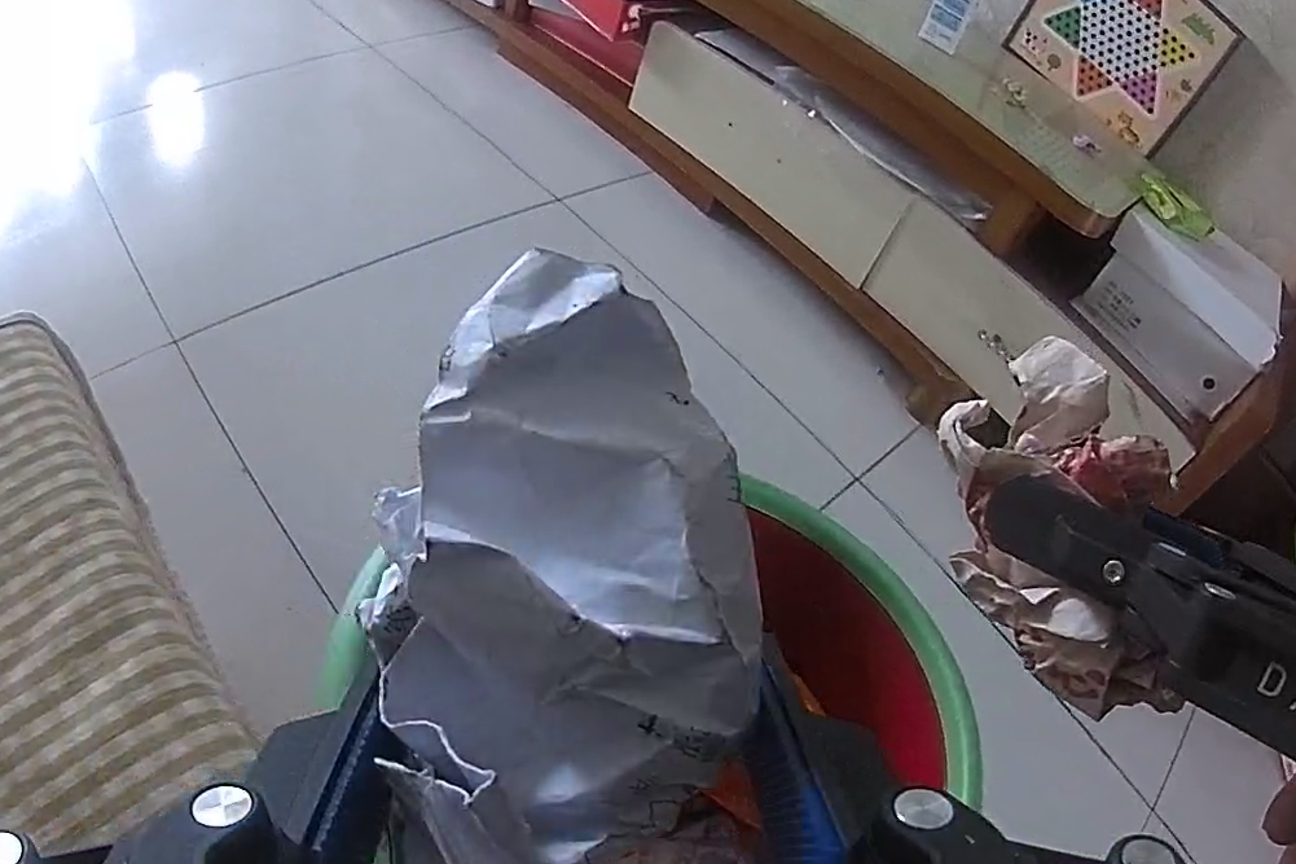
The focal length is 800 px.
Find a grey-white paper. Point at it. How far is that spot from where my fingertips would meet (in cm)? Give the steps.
Where the fingertips would meet: at (574, 669), depth ≈ 13.1 cm
Grey-white paper: at (562, 619), depth ≈ 8.9 cm
Forward = object depth − fingertip depth = 8.9 − 13.1 = -4.2 cm
Right of the fingertips ≈ -0.1 cm
Down from the fingertips ≈ -1.7 cm
Total distance = √(forward² + right² + down²) = √((-4.2)² + (-0.1)² + (-1.7)²) = 4.5 cm
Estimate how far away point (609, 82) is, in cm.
124.4
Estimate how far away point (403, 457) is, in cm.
83.2
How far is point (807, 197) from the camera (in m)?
1.022
